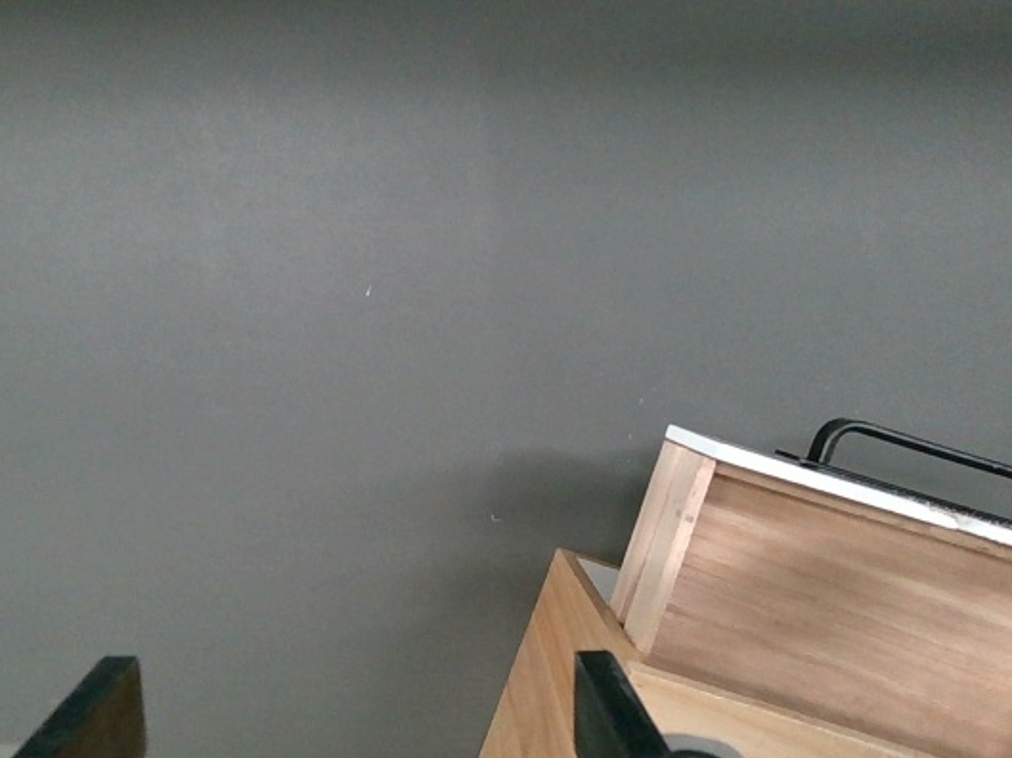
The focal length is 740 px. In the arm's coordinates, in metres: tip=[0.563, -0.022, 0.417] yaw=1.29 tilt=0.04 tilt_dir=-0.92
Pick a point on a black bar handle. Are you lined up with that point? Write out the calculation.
Black bar handle: at (833, 431)
Spot straight below the gripper: (407, 438)
Gap right in the image ≈ 0.253 m
Gap up in the image ≈ 0.021 m
Image right, in the arm's axes = (cos(yaw), sin(yaw)) = (cos(1.29), sin(1.29)) = (0.277, 0.961)
Image up, in the arm's axes = (-sin(yaw), cos(yaw)) = (-0.961, 0.277)
Move = gap right × image right + gap up × image up = 0.253 × (0.277, 0.961) + 0.021 × (-0.961, 0.277) = (0.050, 0.249) m
Goal = tip + move = (0.563, -0.022) + (0.050, 0.249) = (0.613, 0.227) m
Distance to move = √(0.050² + 0.249²) = 0.254 m
Lined up (within 0.02 m)? 0.254 ≥ 0.02, so no
